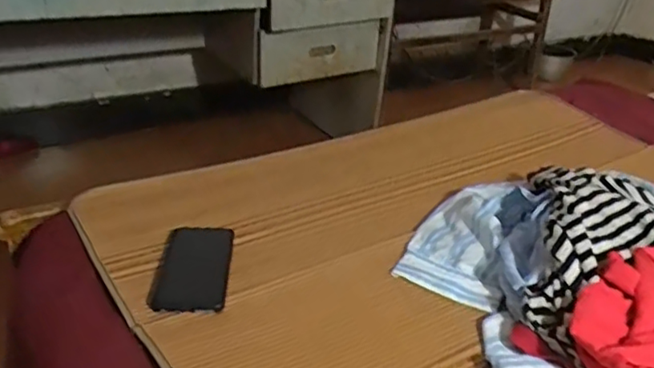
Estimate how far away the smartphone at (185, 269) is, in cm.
71.0
